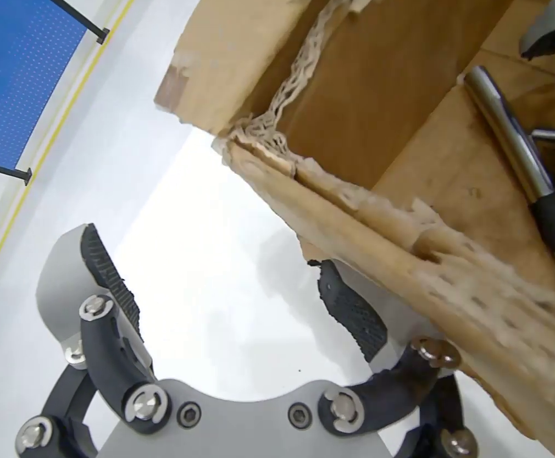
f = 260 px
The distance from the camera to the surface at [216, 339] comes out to 0.25 m.
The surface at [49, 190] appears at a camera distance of 1.83 m.
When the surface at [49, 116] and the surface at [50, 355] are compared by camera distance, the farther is the surface at [49, 116].
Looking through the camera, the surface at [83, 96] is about 1.86 m away.
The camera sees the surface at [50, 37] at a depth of 1.68 m.
